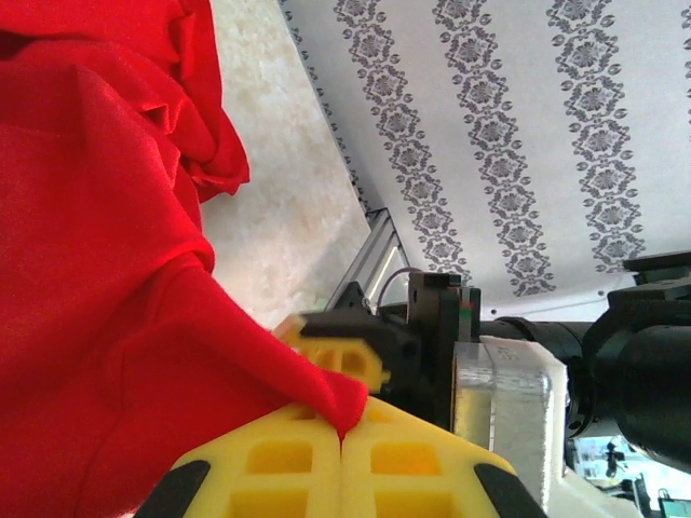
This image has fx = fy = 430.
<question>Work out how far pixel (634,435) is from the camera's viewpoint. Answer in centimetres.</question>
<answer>15.9 cm</answer>
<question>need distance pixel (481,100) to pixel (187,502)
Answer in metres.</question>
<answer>0.666 m</answer>
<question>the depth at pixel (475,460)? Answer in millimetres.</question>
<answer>65 mm</answer>
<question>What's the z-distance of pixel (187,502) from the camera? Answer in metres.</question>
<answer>0.055 m</answer>
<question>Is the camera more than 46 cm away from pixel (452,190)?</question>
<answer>Yes</answer>
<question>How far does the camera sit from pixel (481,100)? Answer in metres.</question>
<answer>0.620 m</answer>
